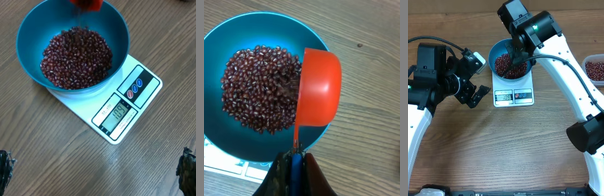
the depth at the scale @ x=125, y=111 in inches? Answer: 12.3 in
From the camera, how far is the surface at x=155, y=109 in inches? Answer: 13.1 in
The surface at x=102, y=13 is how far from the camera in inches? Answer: 11.7 in
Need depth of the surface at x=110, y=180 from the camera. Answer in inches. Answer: 11.7 in
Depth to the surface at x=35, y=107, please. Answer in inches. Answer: 13.1 in
